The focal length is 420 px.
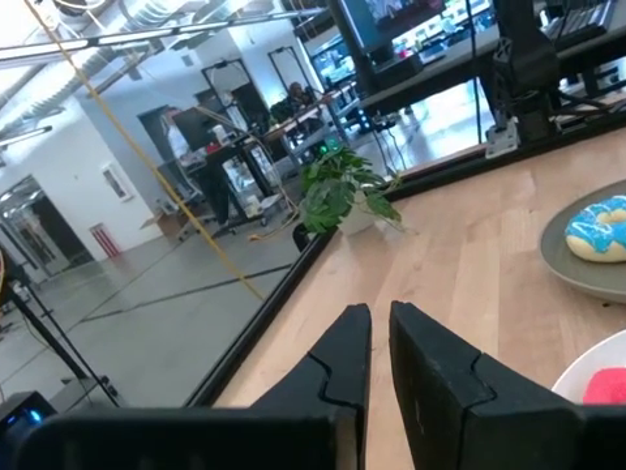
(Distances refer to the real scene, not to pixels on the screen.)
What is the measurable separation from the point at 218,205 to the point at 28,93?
2291mm

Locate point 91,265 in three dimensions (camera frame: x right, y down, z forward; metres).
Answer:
(-2.536, 0.354, 4.977)

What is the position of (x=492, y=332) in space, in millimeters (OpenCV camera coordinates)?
(152, 82, 349)

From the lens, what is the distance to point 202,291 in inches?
134.95

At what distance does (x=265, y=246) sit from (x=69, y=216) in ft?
8.358

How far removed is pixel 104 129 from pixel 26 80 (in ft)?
2.703

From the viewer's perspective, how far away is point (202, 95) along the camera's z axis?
4738mm

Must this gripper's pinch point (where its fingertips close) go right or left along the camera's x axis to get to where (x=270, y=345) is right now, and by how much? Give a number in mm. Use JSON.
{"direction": "left", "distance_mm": 68}

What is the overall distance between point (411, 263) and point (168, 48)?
16.361 feet

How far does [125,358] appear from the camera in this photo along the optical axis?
2.933 m

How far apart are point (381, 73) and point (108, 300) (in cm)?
396.9

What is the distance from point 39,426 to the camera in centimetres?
3.6

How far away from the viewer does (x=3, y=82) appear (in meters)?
4.374

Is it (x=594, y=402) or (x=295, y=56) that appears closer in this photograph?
(x=594, y=402)

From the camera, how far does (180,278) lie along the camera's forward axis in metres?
4.059

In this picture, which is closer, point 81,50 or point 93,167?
point 81,50

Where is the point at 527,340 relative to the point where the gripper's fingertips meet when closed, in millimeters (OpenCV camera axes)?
(153, 63, 213)

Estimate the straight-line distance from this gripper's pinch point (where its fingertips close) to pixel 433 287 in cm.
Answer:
36.9

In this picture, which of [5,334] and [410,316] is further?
[5,334]

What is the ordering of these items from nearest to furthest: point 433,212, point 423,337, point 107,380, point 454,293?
point 423,337 → point 454,293 → point 433,212 → point 107,380

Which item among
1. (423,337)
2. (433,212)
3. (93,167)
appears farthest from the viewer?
(93,167)

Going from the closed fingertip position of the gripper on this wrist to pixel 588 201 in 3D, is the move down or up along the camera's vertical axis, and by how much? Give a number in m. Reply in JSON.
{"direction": "up", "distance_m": 0.055}

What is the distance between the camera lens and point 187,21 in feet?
15.543

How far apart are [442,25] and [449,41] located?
4.5 centimetres

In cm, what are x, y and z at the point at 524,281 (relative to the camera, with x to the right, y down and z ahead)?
(20.1, 4.4, 38.8)

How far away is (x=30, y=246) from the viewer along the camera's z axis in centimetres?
462.3

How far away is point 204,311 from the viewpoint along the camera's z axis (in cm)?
302.4
